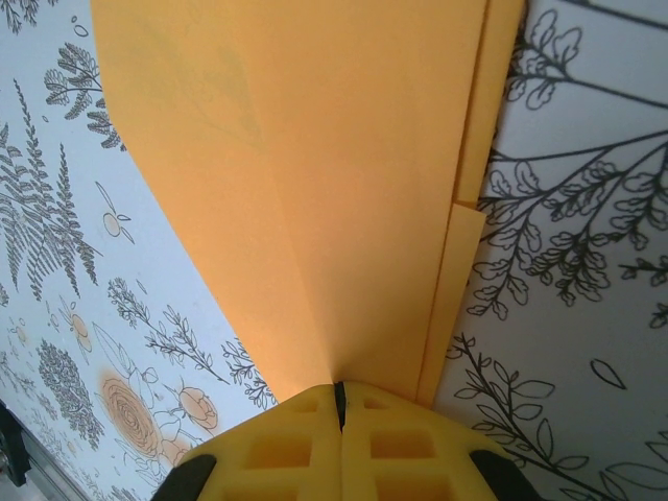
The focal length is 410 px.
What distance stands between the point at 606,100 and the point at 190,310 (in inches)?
4.26

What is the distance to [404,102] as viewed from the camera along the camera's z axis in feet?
0.203

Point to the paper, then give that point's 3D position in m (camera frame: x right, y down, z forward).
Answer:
(313,188), at (-0.004, -0.011, 0.076)

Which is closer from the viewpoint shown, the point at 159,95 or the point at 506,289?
the point at 506,289

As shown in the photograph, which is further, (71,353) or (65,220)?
(71,353)

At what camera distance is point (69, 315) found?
0.171 meters

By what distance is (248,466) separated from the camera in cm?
6.3

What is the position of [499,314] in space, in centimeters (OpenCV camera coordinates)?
(2.7, 1.1, 6.8)

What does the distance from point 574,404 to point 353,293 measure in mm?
41

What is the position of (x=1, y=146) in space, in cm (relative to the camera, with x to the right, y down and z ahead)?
(-12.8, -4.0, 15.4)

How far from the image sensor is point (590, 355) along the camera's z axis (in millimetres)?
62

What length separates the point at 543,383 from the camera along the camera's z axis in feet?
0.220

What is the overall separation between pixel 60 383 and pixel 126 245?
0.132m

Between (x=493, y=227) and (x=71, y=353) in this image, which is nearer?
(x=493, y=227)

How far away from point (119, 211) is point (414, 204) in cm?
9.6

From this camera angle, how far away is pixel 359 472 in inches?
2.32

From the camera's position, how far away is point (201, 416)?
0.135 metres

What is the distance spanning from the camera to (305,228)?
80mm
